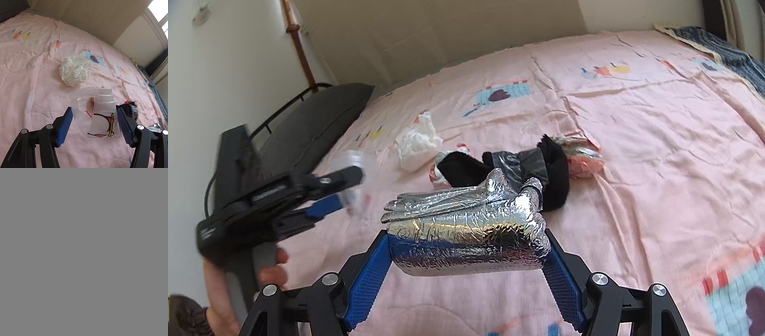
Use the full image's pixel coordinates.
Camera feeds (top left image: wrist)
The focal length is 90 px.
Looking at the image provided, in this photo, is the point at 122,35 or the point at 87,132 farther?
the point at 122,35

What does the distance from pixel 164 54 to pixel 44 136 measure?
1.432 meters

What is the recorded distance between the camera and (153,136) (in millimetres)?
54

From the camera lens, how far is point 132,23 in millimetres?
679

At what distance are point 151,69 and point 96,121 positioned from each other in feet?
4.303

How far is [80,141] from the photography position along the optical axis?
6.03 inches

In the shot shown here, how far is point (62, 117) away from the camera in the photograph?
91 millimetres

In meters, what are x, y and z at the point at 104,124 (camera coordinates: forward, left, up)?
(0.102, -0.025, -0.048)

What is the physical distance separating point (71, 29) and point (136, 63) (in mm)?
835

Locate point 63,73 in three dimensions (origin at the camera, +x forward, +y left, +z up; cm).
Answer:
(22.7, 5.1, 2.6)

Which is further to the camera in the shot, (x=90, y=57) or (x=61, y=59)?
(x=90, y=57)

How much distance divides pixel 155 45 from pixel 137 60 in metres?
0.349

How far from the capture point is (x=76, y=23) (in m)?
0.684

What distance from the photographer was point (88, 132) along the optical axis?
0.362 feet

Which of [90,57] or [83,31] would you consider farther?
[83,31]

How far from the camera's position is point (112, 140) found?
0.183 meters

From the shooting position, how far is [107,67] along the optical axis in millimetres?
429
